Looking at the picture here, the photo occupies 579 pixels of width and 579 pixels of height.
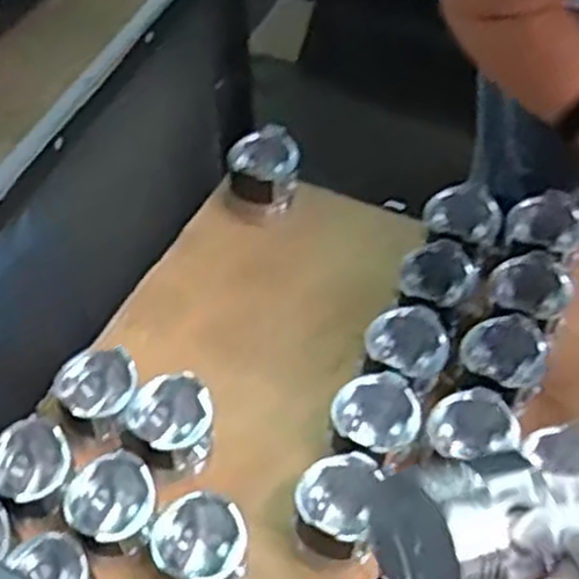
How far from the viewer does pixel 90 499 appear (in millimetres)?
796

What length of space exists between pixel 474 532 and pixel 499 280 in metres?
0.508

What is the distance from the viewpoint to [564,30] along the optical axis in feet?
2.326

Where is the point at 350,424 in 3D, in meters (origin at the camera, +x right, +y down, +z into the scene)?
(0.058, 0.132, 0.848)

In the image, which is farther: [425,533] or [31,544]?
[31,544]

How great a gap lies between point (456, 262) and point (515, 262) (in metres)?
0.060

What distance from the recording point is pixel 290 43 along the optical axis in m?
1.786

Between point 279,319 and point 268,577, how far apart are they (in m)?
0.292

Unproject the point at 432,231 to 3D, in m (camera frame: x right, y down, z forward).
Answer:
(0.156, -0.063, 0.993)

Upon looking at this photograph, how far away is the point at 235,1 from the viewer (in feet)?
3.360

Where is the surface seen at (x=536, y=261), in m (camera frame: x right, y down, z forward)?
(0.255, -0.028, 0.941)

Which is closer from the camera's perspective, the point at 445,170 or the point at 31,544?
the point at 31,544

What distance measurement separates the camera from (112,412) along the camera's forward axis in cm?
83.8

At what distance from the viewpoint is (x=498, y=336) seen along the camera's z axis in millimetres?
887

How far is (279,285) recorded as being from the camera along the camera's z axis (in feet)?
3.333

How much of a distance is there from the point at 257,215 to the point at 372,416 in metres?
0.322

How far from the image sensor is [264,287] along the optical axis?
1.010 meters

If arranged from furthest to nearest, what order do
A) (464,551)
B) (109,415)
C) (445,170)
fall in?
(445,170)
(109,415)
(464,551)

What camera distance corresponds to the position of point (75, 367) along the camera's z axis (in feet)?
2.848

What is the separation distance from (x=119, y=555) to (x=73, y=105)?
1.394 feet

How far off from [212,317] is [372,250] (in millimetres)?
215

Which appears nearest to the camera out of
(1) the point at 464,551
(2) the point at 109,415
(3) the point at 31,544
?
(1) the point at 464,551

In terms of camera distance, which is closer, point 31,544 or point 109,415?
point 31,544
